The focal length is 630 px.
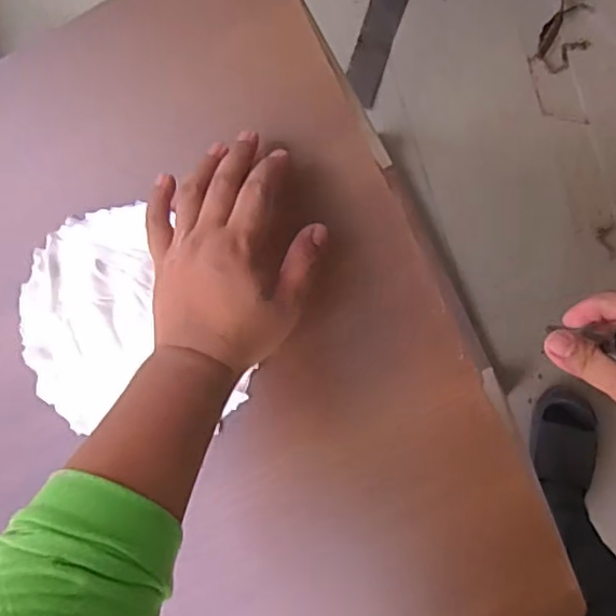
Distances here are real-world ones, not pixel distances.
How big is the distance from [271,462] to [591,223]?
30.93 inches

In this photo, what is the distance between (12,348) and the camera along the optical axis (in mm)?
512

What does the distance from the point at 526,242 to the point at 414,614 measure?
0.735m

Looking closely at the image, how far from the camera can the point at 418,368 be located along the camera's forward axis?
45.3 centimetres

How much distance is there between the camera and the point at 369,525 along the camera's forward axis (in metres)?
0.488

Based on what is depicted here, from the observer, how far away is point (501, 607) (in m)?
0.454

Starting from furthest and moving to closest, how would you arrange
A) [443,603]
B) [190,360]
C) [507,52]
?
[507,52] → [443,603] → [190,360]

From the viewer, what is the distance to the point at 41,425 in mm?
512

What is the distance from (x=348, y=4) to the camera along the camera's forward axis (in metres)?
1.113

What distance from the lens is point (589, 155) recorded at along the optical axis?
1.026 meters

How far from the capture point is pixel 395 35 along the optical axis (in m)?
1.099

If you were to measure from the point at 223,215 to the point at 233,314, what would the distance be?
0.210 feet

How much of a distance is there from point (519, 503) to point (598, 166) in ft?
2.570

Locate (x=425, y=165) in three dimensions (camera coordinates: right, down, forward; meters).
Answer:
(0.211, -0.249, 1.091)

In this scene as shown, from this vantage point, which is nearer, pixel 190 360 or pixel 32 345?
pixel 190 360

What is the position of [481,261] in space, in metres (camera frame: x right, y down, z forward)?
(0.309, -0.081, 1.081)

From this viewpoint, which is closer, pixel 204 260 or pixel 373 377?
pixel 204 260

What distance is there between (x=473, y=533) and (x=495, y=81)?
851 mm

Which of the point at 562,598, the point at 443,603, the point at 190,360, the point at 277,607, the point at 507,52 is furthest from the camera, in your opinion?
the point at 507,52

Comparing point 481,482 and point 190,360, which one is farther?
point 481,482

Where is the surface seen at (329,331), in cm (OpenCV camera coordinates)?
(1.9, 1.8, 46.9)

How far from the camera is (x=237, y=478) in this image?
19.80 inches

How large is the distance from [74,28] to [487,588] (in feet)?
1.686
